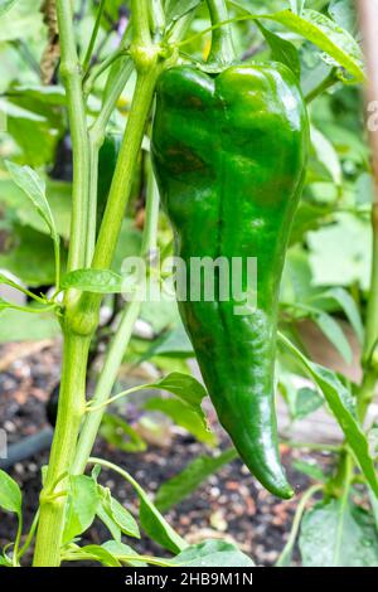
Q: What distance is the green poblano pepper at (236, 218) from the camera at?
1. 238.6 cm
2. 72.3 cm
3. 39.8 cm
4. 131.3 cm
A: 3. 39.8 cm
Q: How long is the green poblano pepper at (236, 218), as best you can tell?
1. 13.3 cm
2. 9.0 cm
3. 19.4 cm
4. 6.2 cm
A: 1. 13.3 cm
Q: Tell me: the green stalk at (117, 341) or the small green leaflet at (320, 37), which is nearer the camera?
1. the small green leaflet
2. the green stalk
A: 1. the small green leaflet
